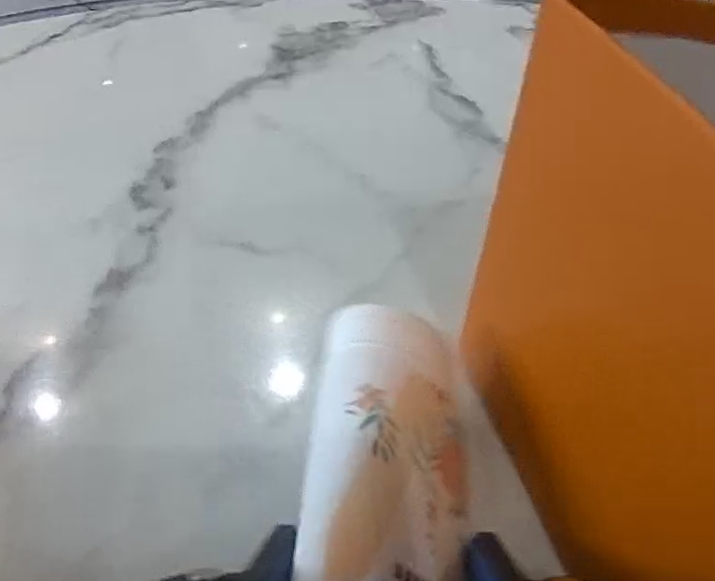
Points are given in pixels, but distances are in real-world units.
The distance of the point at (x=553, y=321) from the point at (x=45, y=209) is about 19.8 cm.
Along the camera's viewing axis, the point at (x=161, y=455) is 18.2 cm out.
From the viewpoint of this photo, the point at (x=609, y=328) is 13.4 cm away.
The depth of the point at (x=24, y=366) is 20.0 cm.
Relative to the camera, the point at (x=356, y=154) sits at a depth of 29.3 cm.
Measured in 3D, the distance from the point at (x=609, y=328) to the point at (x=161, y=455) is 12.1 cm.
